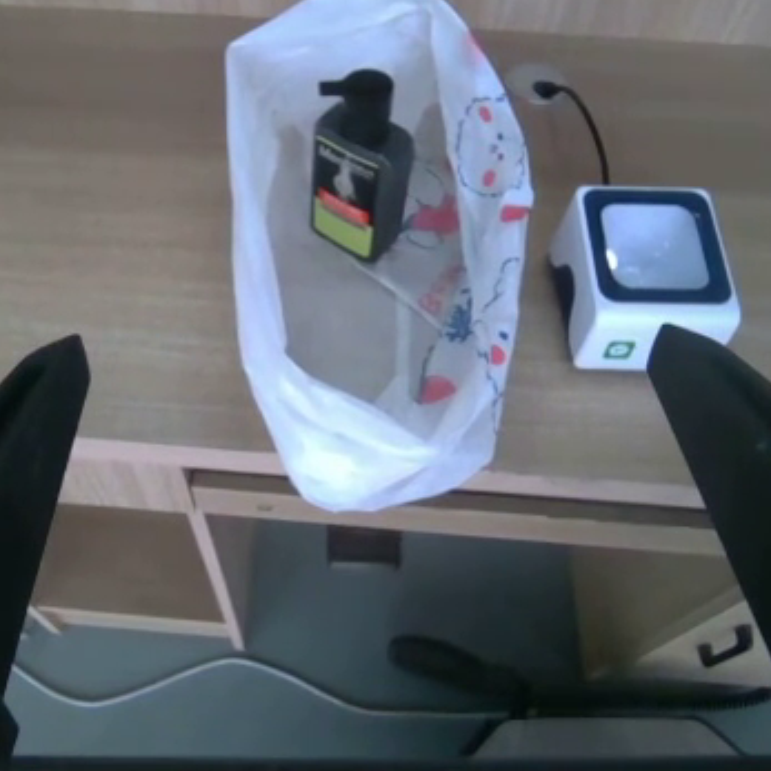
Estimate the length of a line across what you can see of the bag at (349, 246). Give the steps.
Actual size: about 17.1 cm
Edge pixels: (235, 252), (523, 238)
Size in the image = sqrt((523 - 235)^2 + (252 - 238)^2) = 288 px
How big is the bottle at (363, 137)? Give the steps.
Actual size: about 12.7 cm
Edge pixels: (359, 258), (366, 69)
Size in the image = sqrt((366 - 359)^2 + (258 - 69)^2) = 189 px
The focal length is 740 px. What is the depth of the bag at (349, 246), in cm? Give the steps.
Distance from the camera = focal length * actual size / size in the image = 740 * 17.1 / 288 = 43.9 cm
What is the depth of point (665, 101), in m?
0.627
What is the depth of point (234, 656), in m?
1.021
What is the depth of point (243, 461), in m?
0.447
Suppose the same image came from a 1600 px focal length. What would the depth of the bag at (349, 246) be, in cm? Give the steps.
Distance from the camera = focal length * actual size / size in the image = 1600 * 17.1 / 288 = 95.0 cm
